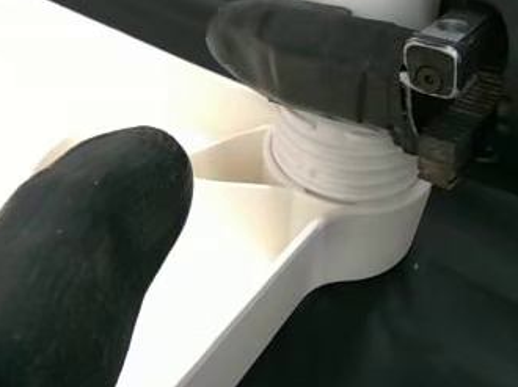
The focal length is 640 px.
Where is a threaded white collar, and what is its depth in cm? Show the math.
Location: (342, 174)
Edges: (269, 143), (416, 181)
Span in pixels = sqrt((416 - 269)^2 + (181 - 143)^2) = 152 px
Actual span ≈ 4.1 cm
Depth = focal length * actual span / span in pixels = 640 * 4.1 / 152 = 17.3 cm
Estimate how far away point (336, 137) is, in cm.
15.6
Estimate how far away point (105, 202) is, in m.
0.073
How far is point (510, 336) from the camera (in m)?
0.189
